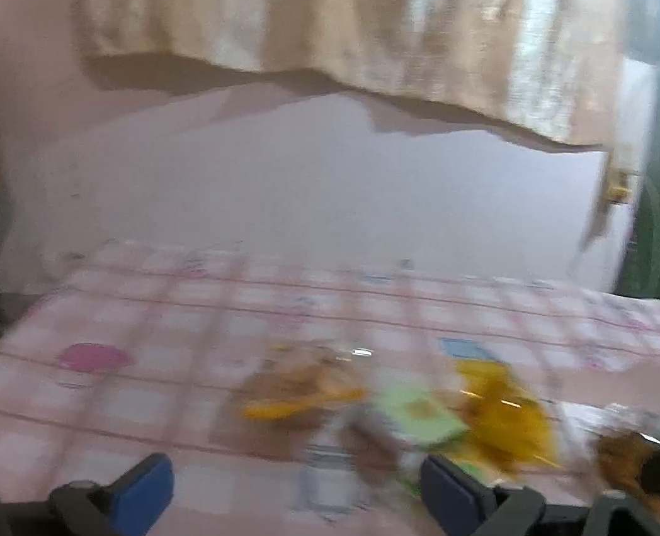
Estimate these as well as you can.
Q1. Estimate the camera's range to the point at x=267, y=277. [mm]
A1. roughly 535 mm

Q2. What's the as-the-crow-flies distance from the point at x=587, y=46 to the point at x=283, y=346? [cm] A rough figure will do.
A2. roughly 103 cm

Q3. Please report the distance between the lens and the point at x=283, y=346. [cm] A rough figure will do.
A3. roughly 41 cm

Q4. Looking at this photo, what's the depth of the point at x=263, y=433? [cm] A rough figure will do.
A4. roughly 30 cm

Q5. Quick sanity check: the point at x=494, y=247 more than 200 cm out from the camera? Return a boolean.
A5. false

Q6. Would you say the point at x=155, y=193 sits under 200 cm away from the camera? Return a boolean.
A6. true

